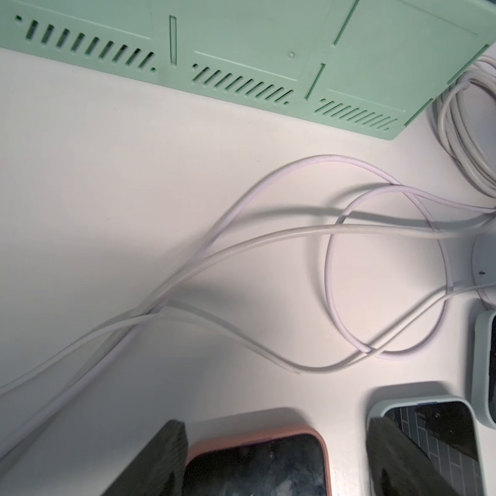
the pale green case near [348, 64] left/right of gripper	right
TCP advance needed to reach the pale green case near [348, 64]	5in
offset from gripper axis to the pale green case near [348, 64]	right 2in; up 4in
